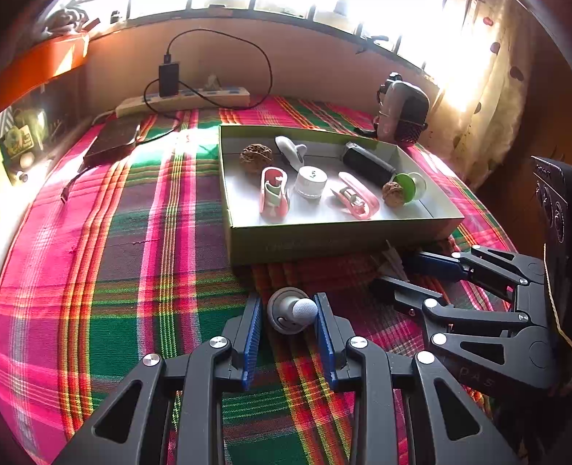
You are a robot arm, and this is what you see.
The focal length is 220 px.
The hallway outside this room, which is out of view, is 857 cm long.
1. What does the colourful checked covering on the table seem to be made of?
Woven fabric
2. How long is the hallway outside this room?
The hallway outside this room is 857 cm long.
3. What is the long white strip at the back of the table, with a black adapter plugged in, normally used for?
Supplying power to plugged-in devices
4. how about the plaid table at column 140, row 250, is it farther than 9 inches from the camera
Nope.
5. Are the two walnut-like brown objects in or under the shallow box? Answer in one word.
In
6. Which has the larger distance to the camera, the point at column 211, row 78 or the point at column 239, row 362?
point at column 211, row 78
